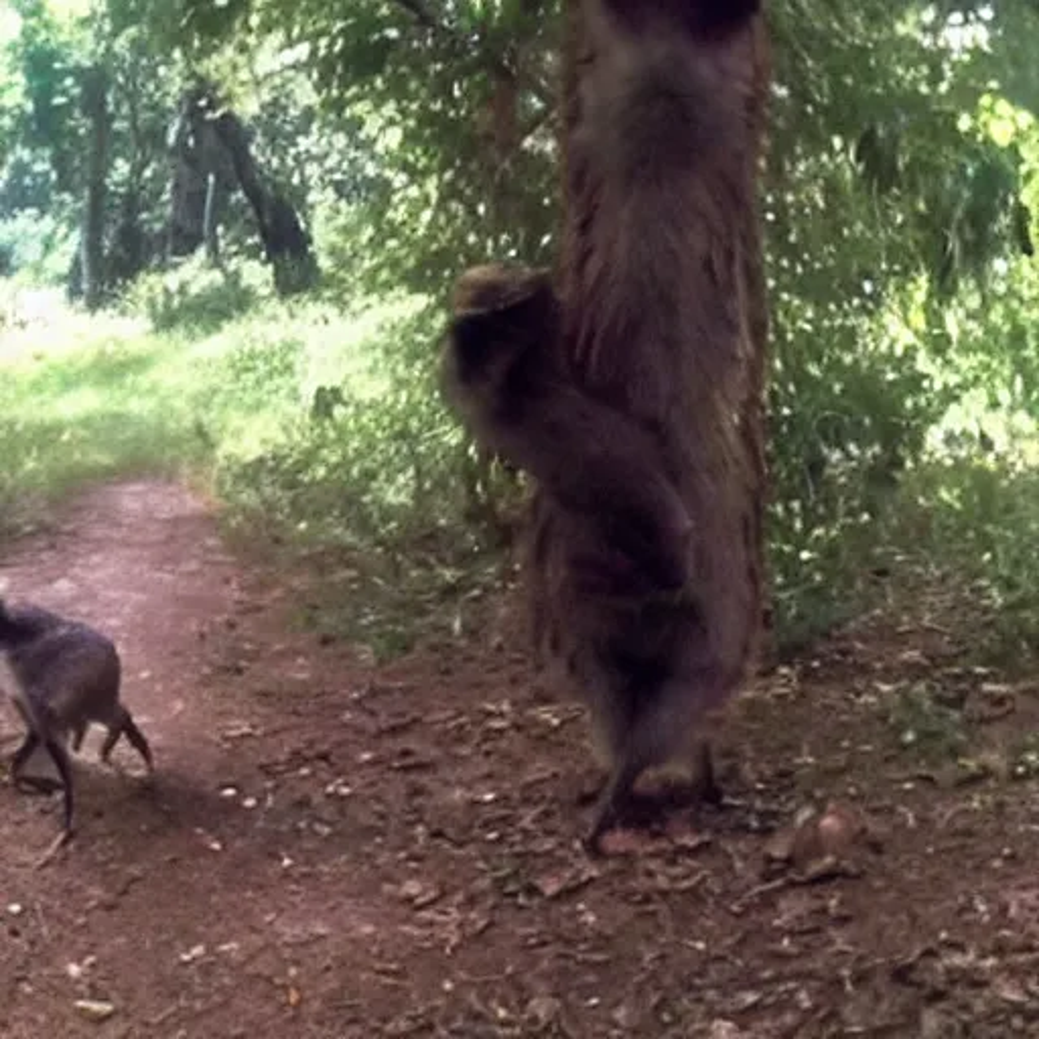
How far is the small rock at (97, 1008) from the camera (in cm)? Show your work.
Edge pixels: (73, 1005), (115, 1010)
True span: about 6.2 cm
Apparent span = sqrt((115 - 73)^2 + (1010 - 1005)^2) = 42 px
Focal length: about 1940 px
Depth = focal length * true span / apparent span = 1940 * 6.2 / 42 = 286.4 cm
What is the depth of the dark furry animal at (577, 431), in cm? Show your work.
Edge pixels: (464, 271), (670, 593)
True span: about 36.8 cm
Apparent span = sqrt((670 - 464)^2 + (593 - 271)^2) = 382 px
Depth = focal length * true span / apparent span = 1940 * 36.8 / 382 = 186.9 cm
